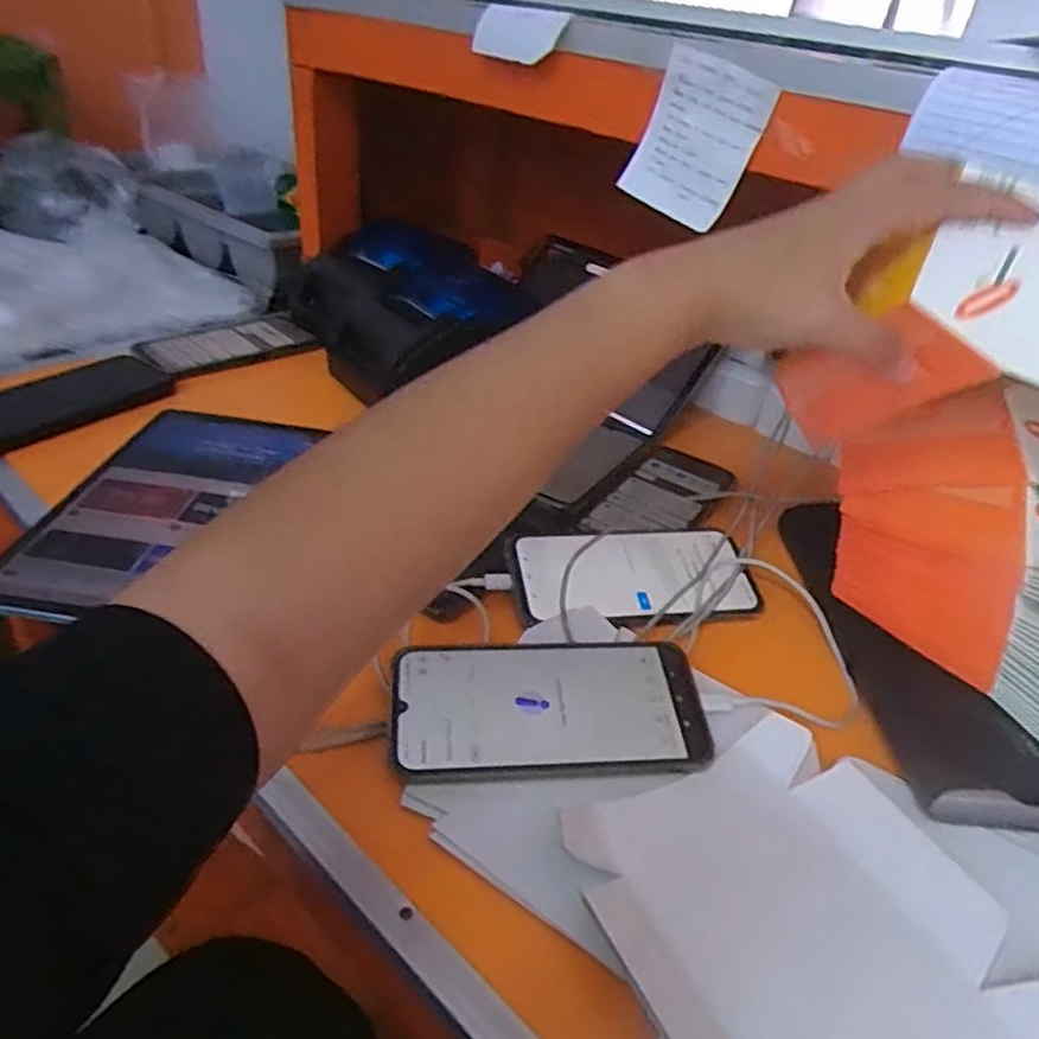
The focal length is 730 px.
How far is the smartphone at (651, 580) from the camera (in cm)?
50.0
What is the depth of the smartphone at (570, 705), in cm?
40.1
